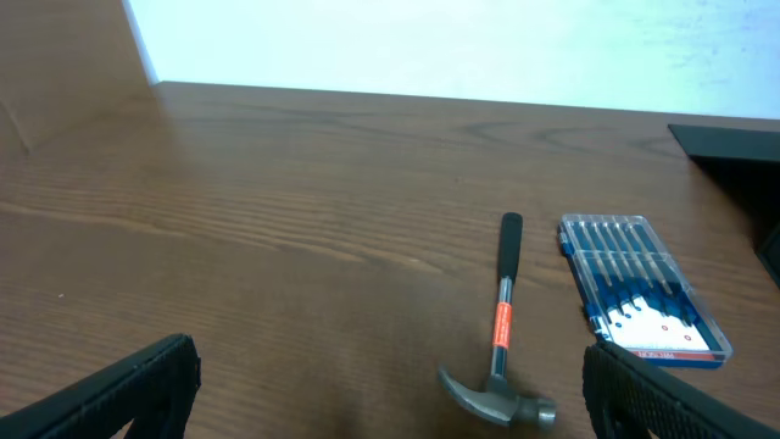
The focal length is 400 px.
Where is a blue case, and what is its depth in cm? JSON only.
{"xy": [646, 311], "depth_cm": 26.6}
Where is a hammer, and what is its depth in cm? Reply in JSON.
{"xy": [496, 404], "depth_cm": 21.1}
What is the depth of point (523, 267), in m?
0.31
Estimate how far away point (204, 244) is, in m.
0.34
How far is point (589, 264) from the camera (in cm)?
29.0
